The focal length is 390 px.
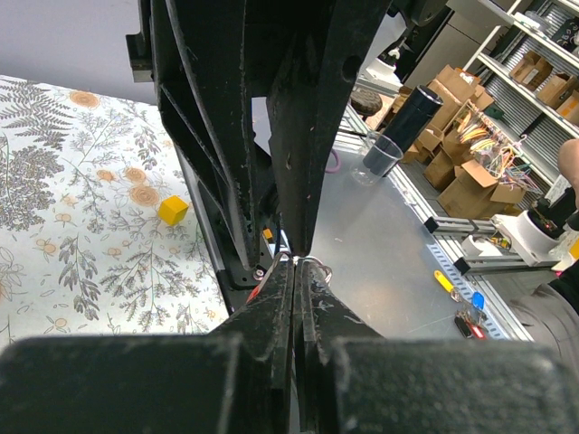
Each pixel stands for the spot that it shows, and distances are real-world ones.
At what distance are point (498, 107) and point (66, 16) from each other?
168.13 inches

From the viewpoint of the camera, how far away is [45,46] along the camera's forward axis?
58.8 cm

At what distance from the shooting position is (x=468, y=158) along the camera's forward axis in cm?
309.6

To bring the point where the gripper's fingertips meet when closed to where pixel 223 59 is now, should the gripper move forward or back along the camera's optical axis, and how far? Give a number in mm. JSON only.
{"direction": "back", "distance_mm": 39}

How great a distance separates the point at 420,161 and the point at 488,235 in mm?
2793

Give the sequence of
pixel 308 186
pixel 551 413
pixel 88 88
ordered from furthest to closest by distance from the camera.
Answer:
1. pixel 88 88
2. pixel 308 186
3. pixel 551 413

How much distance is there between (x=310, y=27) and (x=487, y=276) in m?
0.825

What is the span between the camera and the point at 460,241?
85.5 centimetres

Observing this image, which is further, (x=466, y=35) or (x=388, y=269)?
(x=466, y=35)

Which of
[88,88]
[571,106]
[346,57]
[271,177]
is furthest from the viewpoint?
[571,106]

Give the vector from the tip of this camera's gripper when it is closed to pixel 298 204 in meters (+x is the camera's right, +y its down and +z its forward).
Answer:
(0.000, -0.025, 0.002)

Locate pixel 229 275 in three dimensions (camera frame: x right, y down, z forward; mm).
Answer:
(-75, 73, 488)

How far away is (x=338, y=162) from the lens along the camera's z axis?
0.847 meters

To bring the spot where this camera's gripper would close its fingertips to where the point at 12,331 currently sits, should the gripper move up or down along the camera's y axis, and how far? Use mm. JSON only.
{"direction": "down", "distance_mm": 79}

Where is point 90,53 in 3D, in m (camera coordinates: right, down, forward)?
(-0.310, -0.256, 0.619)

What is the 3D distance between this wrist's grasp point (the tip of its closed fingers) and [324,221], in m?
0.529

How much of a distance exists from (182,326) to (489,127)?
11.875ft

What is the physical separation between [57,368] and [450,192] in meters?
3.194

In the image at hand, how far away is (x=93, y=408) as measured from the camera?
0.099ft

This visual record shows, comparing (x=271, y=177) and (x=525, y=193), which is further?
(x=525, y=193)

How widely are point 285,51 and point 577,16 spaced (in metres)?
4.506

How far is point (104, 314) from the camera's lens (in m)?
0.390

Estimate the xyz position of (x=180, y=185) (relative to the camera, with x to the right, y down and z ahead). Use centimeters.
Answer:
(-15.8, -4.5, 57.4)

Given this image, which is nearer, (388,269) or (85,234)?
(85,234)

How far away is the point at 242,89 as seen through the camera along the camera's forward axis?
0.388 ft

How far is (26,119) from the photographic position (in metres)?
0.528

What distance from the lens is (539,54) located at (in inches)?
142.39
